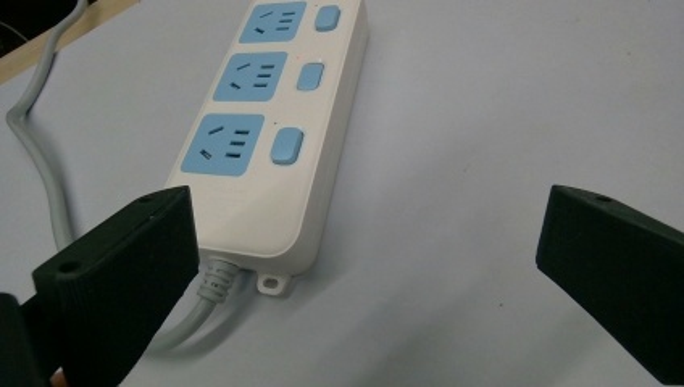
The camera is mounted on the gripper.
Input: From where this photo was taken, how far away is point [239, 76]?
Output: 18.0 cm
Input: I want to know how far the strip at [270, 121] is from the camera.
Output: 16.2 cm
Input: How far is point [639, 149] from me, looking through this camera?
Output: 15.0 cm
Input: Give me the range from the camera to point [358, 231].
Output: 15.9 cm
